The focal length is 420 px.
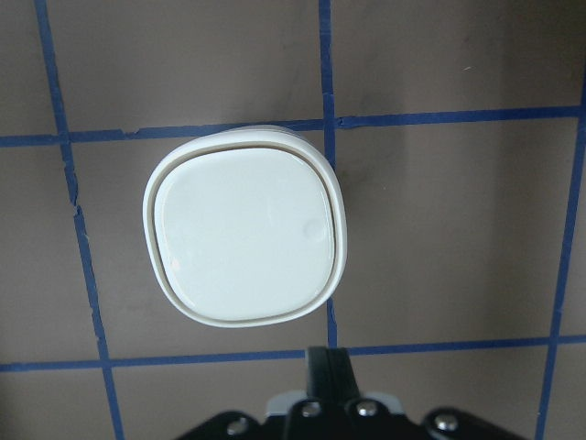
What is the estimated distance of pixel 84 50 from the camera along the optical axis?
363 mm

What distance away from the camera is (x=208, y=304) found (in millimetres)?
286

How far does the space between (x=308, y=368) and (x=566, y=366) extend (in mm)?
447

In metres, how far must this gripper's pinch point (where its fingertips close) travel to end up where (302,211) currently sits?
0.131

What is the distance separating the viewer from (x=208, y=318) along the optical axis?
0.947 feet

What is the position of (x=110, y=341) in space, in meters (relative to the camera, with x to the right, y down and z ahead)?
(-0.198, 0.131, 0.445)

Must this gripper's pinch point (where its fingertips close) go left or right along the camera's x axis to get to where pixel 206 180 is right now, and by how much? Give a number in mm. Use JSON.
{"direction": "left", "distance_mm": 68}

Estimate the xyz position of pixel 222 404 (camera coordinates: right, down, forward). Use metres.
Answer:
(-0.085, 0.208, 0.469)

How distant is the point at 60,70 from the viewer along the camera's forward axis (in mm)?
367

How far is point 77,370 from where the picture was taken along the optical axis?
1.487 ft

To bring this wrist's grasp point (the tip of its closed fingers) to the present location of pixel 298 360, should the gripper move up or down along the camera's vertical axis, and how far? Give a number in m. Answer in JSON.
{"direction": "down", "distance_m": 0.094}

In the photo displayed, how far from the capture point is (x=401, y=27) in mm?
363

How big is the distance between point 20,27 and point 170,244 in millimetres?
247

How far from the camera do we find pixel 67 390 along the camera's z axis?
0.461 metres

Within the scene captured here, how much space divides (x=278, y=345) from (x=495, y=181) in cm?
27.3

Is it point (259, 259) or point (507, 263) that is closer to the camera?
point (259, 259)

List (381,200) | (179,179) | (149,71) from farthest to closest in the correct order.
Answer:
(381,200) → (149,71) → (179,179)

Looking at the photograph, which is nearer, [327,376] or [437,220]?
[327,376]

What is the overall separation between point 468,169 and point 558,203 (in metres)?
0.099

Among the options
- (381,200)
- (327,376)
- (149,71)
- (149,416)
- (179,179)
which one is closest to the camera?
(327,376)

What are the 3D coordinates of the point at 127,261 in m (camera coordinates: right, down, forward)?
(-0.169, 0.044, 0.419)

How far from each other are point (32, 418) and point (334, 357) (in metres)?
0.480

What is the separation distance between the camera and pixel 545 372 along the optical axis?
46.5 cm

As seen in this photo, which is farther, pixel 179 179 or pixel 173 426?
pixel 173 426

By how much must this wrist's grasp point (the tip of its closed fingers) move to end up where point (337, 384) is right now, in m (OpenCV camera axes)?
(0.001, -0.009, -0.031)

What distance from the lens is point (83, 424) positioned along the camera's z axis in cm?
47.4

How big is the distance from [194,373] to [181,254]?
0.235 meters
